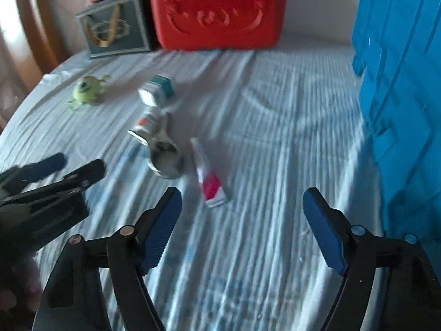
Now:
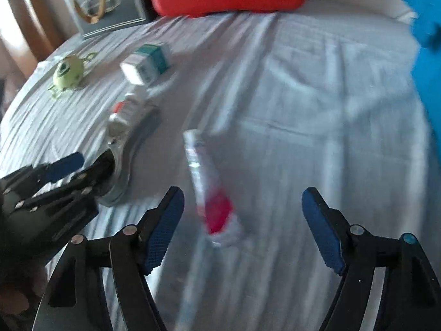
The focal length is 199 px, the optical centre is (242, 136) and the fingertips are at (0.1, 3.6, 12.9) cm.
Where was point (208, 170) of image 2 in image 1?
[205, 162]
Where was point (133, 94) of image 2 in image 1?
[152, 113]
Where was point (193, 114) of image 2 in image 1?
[194, 127]
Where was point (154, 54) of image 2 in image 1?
[165, 84]
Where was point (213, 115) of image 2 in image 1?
[207, 129]
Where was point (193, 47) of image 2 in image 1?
[191, 79]
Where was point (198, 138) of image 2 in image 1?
[199, 142]
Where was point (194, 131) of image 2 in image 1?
[196, 138]
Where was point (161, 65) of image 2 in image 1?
[168, 92]
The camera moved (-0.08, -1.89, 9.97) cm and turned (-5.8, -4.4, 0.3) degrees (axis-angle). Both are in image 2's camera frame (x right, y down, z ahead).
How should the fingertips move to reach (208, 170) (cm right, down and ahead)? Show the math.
Same point in image 1: (205, 162)
Lens distortion: small
With the camera's turn undone = (205, 162) rotated by (5.8, 4.4, -0.3) degrees = (221, 142)
Parallax in y = 142 − 170 = -28 px
Pixels from centre = 142 − 136 = 6 px
Depth = (focal length × move down − pixels from centre × move ahead) ÷ parallax = (199 × (-1.89) − 6 × 9.97) ÷ (-28) = (-376.11 − 59.82) ÷ (-28) = -435.93 ÷ (-28) = 15.6 cm
Right of the camera = (x − centre x) × depth ÷ focal length = (208 − 242) × 15.6 ÷ 199 = -2.7 cm
Down from the camera = (y − centre y) × depth ÷ focal length = (170 − 136) × 15.6 ÷ 199 = 2.7 cm
Offset = (right, down, depth) − fingertips = (-2.7, 2.7, 15.6) − (0.1, 3.6, 12.9) = (-2.8, -0.9, 2.7) cm
Between the fingers? no
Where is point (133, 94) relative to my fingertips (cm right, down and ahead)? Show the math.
Same point in image 1: (152, 113)
Lens distortion: too large to triangulate
Depth by eye ≈ 18.6 cm
Right of the camera ≈ -11.5 cm
Down from the camera ≈ -4.4 cm
Offset = (right, down, depth) − fingertips = (-11.5, -4.4, 18.6) − (0.1, 3.6, 12.9) = (-11.6, -8.0, 5.7) cm
Between the fingers? no
